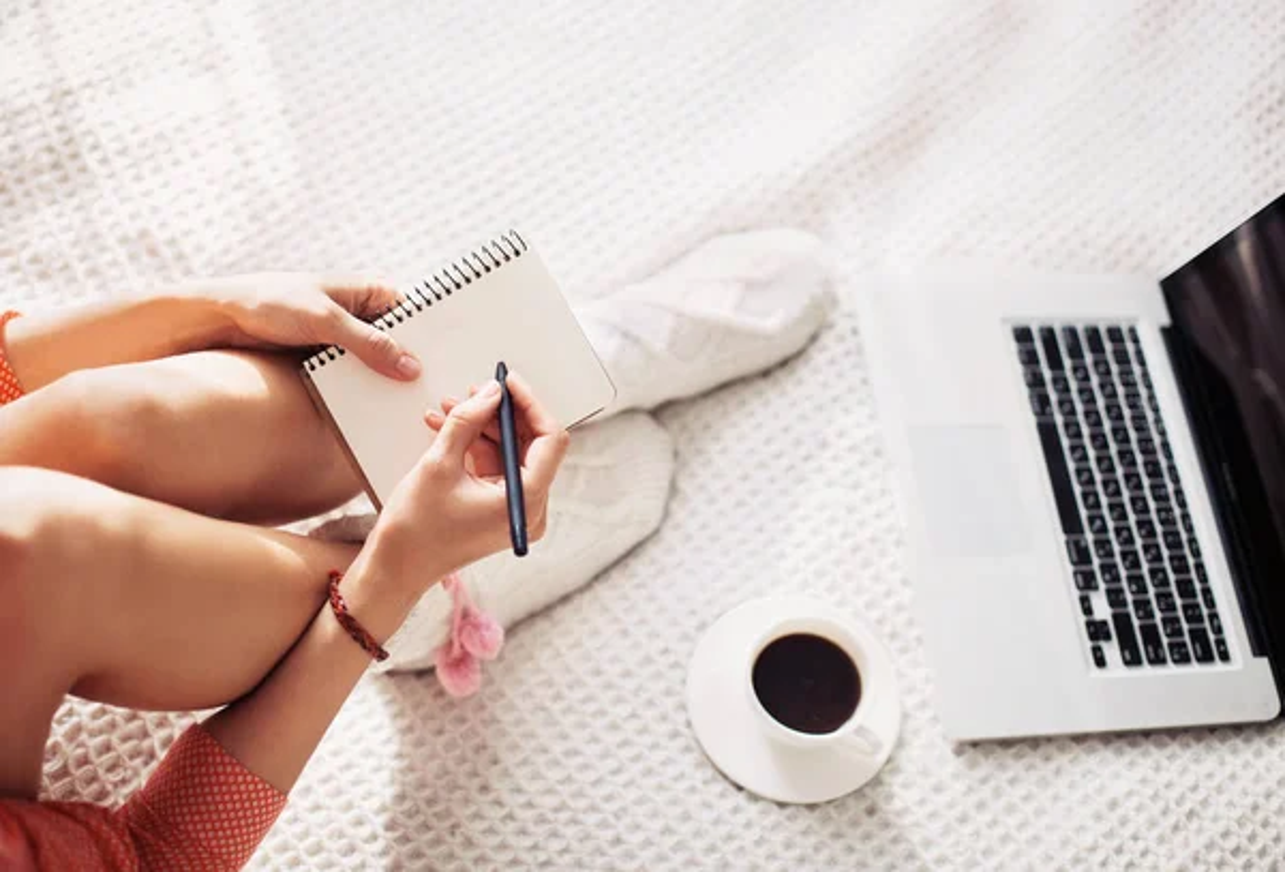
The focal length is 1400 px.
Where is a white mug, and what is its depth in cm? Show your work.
Pixel: (855, 720)
Edges: (782, 620), (857, 755)
Size in the image = √((857 - 782)² + (755 - 620)²) = 154 px
Real size ≈ 10.2 cm
Distance from the camera = focal length · real size / size in the image = 1400 · 10.2 / 154 = 92.7 cm
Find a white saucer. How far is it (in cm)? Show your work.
Pixel: (748, 733)
Edges: (697, 645), (872, 776)
Size in the image = √((872 - 697)² + (776 - 645)²) = 219 px
Real size ≈ 15.3 cm
Distance from the camera = focal length · real size / size in the image = 1400 · 15.3 / 219 = 97.8 cm
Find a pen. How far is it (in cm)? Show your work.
Pixel: (510, 463)
Edges: (502, 361), (521, 555)
Size in the image = √((521 - 502)² + (555 - 361)²) = 195 px
Real size ≈ 11.5 cm
Distance from the camera = focal length · real size / size in the image = 1400 · 11.5 / 195 = 82.6 cm
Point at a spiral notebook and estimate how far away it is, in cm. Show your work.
Pixel: (459, 358)
Edges: (333, 423), (566, 303)
Size in the image = √((566 - 333)² + (423 - 303)²) = 262 px
Real size ≈ 16.5 cm
Distance from the camera = focal length · real size / size in the image = 1400 · 16.5 / 262 = 88.2 cm
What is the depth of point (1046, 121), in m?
1.197
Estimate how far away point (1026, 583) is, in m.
1.015
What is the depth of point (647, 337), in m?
1.067
